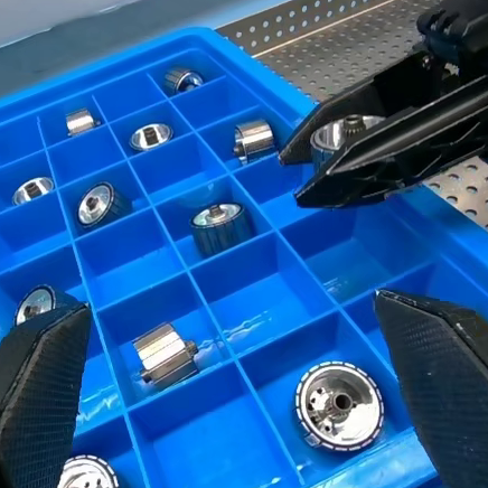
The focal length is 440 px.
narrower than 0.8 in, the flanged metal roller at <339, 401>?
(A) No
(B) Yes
A
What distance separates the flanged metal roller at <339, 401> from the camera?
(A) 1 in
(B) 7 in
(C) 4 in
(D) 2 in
B
